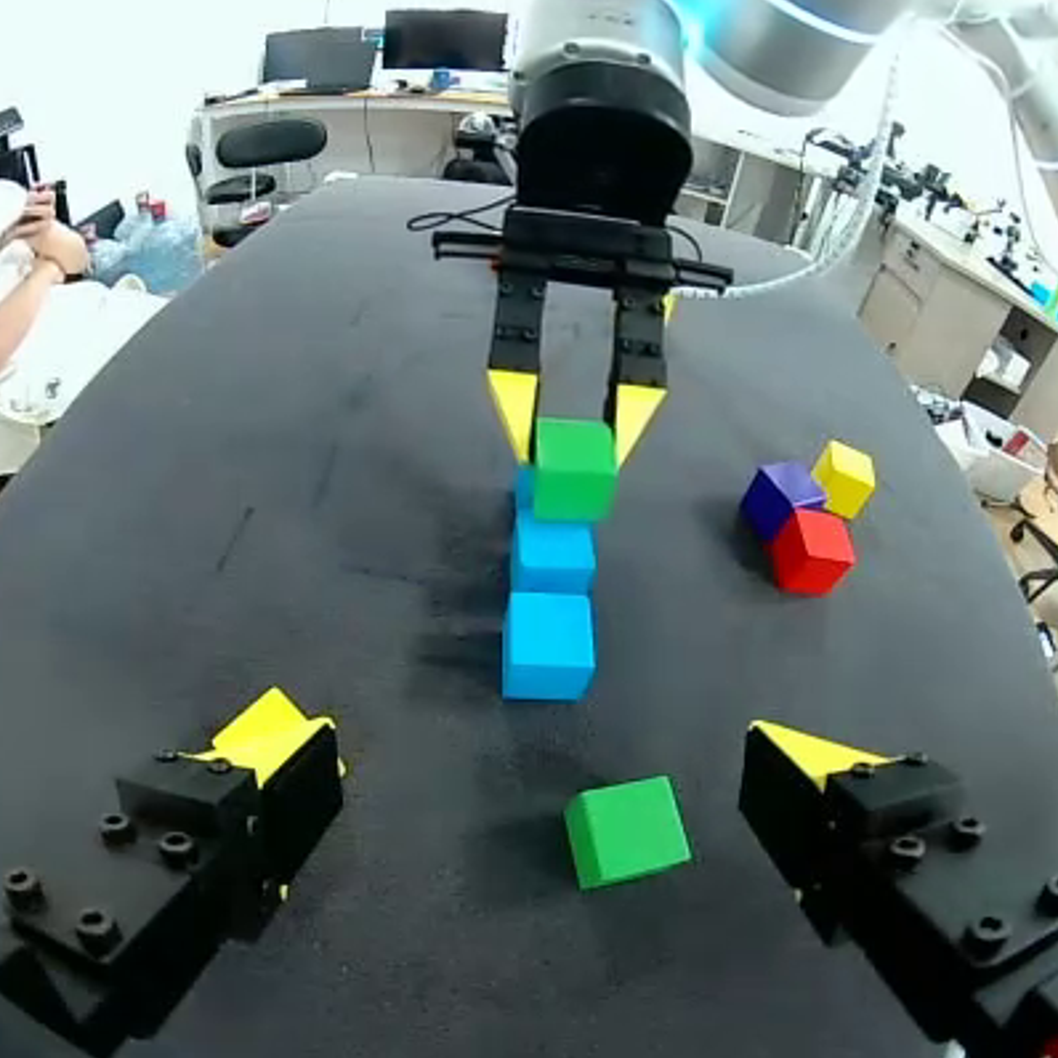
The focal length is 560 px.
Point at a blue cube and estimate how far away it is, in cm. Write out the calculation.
Pixel: (546, 639)
Opposite edges: (548, 594), (548, 700)
Size in the image = 700 - 594 = 106 px
Physical size ≈ 4.0 cm
Distance = focal length × physical size / size in the image = 560 × 4.0 / 106 = 21.1 cm
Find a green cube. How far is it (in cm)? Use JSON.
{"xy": [623, 830], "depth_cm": 15.1}
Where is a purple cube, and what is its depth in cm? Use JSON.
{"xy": [782, 487], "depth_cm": 26.8}
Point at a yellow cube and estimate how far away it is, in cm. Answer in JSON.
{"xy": [841, 471], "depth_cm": 28.8}
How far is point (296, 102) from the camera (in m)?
1.775
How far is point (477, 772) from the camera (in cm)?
18.6
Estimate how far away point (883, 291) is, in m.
1.696
